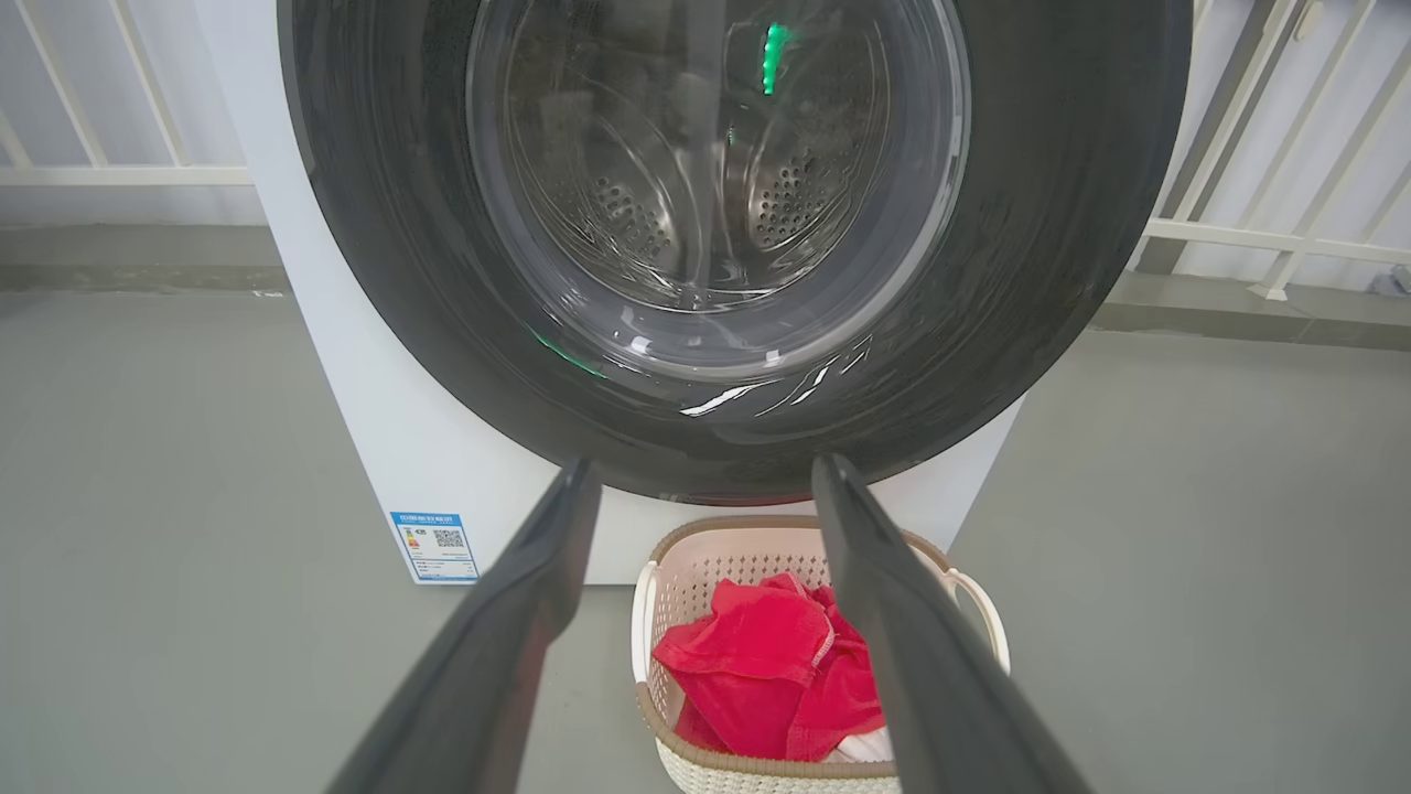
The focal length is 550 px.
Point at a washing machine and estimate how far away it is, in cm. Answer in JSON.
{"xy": [702, 240], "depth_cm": 41.7}
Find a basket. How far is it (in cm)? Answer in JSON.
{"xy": [742, 547], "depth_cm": 52.6}
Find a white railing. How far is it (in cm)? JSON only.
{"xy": [125, 174], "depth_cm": 101.8}
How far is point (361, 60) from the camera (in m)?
0.28
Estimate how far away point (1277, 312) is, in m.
1.21
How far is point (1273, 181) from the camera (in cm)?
118.0
